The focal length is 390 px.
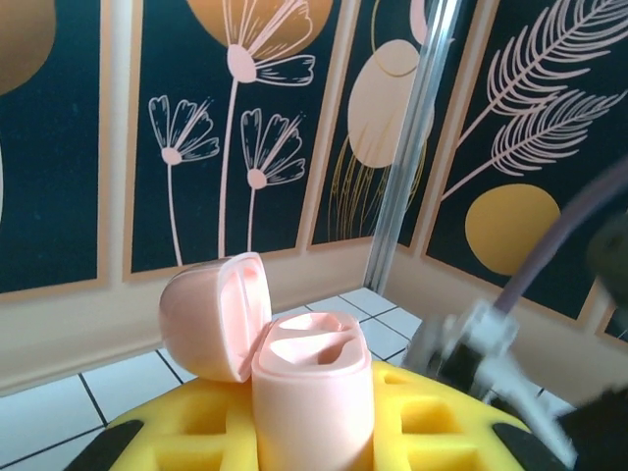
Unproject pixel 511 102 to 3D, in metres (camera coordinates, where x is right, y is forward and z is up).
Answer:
(0.372, 0.718, 0.252)

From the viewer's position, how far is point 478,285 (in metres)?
0.795

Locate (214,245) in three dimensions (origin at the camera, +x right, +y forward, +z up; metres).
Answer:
(-0.154, 0.613, -0.013)

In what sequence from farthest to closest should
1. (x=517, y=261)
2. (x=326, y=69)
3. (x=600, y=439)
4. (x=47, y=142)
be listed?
(x=517, y=261)
(x=326, y=69)
(x=47, y=142)
(x=600, y=439)

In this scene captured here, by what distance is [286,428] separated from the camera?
0.059 meters

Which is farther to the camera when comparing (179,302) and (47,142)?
(47,142)

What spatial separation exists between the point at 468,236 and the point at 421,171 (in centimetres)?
17.8

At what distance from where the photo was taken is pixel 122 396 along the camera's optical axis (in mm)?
469

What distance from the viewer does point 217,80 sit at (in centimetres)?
52.0

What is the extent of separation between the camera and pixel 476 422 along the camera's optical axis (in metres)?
0.064

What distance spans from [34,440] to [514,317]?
2.512 feet

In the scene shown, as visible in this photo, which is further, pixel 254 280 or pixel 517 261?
pixel 517 261

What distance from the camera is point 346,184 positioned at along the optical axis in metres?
0.786

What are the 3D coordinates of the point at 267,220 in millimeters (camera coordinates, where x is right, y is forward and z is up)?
(-77, 670, 30)

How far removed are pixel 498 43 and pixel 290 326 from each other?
2.699 feet

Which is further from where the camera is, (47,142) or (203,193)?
(203,193)

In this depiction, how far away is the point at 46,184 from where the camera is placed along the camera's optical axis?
0.427m

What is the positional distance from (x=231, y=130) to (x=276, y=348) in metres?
0.531

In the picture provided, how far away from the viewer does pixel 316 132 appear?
67.8cm

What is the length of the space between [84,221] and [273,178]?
0.945ft

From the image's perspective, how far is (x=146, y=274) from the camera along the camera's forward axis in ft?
1.800

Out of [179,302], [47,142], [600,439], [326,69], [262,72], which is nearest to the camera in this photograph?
[179,302]

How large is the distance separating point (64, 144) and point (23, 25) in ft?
0.379
